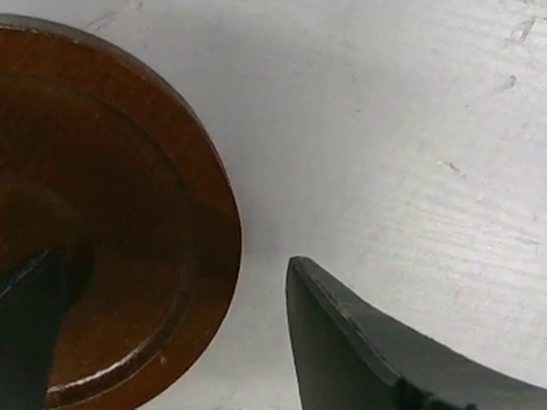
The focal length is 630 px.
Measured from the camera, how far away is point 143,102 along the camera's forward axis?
13.2cm

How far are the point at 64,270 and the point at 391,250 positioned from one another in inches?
3.39

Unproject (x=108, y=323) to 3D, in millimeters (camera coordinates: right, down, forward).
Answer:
(-41, 30, 153)

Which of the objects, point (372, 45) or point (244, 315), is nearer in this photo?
point (372, 45)

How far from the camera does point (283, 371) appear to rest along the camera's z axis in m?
0.184

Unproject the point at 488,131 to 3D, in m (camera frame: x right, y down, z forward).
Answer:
(0.053, -0.019, 0.163)

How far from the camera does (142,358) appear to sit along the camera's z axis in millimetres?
159

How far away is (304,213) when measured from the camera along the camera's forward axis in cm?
16.1

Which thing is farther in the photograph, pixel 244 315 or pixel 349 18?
pixel 244 315

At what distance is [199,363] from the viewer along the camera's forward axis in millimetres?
175

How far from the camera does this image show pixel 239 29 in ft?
0.444

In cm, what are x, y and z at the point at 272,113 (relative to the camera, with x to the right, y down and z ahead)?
(0.0, -2.1, 14.6)

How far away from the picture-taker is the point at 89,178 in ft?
0.450

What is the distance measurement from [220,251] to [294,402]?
0.065 metres

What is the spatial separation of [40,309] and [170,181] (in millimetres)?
40

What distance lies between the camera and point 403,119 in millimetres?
156

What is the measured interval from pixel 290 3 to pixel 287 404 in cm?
11.7

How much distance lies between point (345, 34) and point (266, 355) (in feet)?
0.298

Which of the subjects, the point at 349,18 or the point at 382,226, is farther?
the point at 382,226

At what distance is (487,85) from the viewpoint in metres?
0.157

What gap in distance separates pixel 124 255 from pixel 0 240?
0.029 metres
